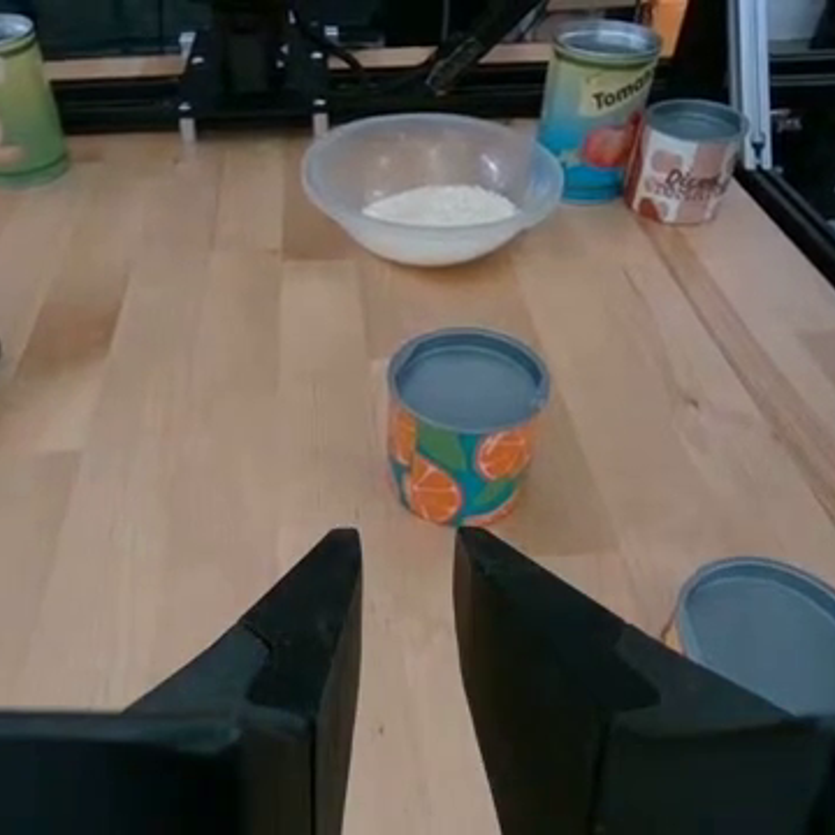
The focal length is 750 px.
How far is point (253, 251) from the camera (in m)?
0.478
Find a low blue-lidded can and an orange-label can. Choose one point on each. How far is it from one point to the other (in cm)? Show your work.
Low blue-lidded can: pixel (780, 639), depth ≈ 25.2 cm
Orange-label can: pixel (467, 427), depth ≈ 28.1 cm
Difference in the image plane ≈ 12.4 cm
Depth difference = 28.1 - 25.2 = 2.9 cm
Straight-line distance = √(difference in the image plane² + depth difference²) = √(12.4² + 2.9²) = 12.7 cm
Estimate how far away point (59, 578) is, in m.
0.303
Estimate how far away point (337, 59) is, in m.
0.662
